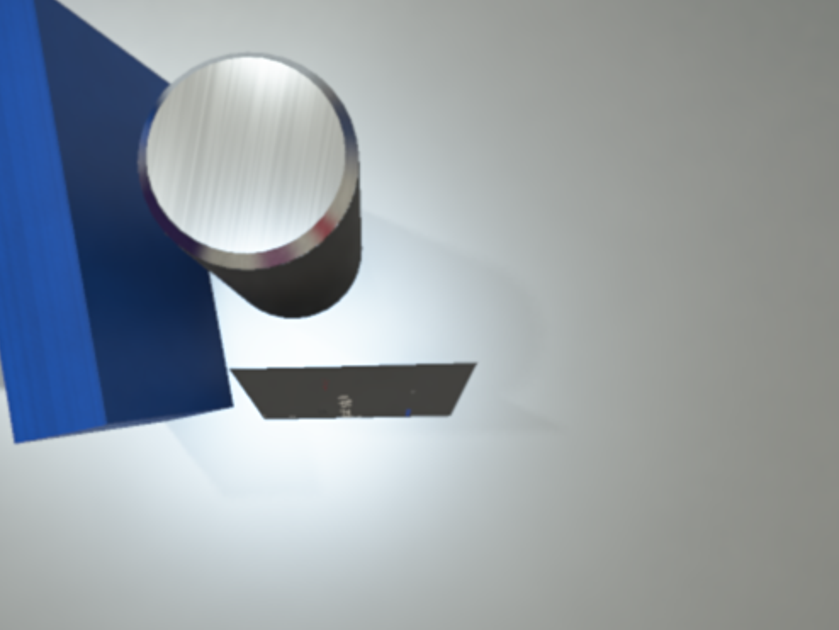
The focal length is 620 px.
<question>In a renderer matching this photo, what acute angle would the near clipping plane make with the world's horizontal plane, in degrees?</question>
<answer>~9°.</answer>
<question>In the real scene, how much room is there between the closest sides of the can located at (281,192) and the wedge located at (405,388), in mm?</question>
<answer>~27 millimetres.</answer>
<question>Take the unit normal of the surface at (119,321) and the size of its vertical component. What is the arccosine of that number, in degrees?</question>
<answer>~73°.</answer>
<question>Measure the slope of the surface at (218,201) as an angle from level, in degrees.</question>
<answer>~0°.</answer>
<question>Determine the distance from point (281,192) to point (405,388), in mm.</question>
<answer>~101 millimetres.</answer>
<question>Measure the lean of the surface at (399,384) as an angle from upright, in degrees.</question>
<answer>~15°.</answer>
